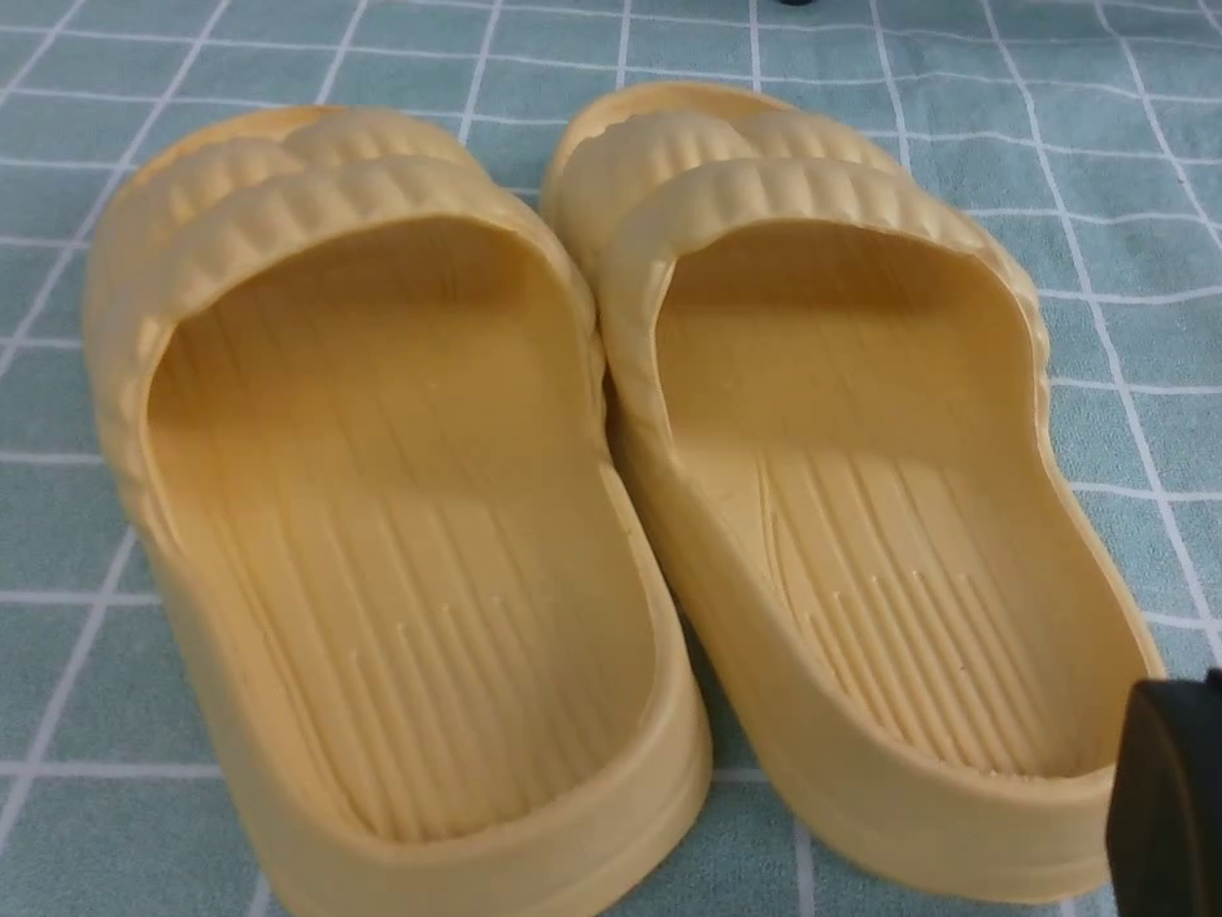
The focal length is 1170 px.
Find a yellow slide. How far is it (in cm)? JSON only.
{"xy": [344, 348], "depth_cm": 27.6}
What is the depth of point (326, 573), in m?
0.236
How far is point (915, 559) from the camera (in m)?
0.249
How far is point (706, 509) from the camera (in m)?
0.242
